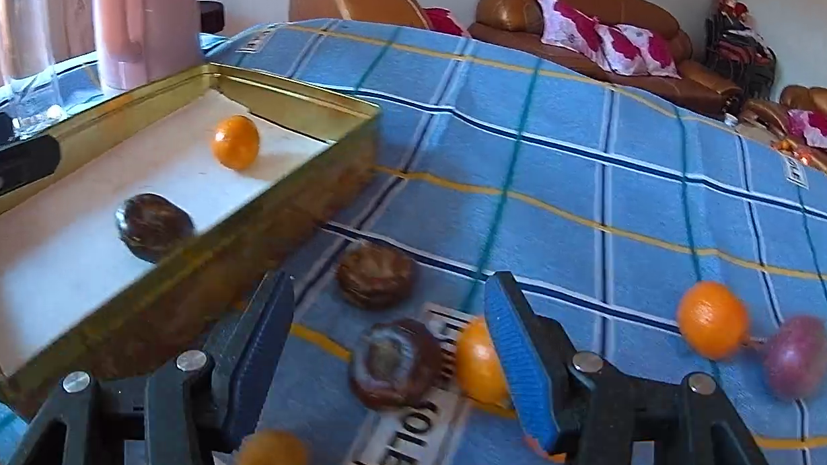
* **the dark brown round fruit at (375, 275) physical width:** 0.037 m.
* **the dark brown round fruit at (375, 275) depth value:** 0.192 m.
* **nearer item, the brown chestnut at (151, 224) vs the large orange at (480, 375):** The large orange.
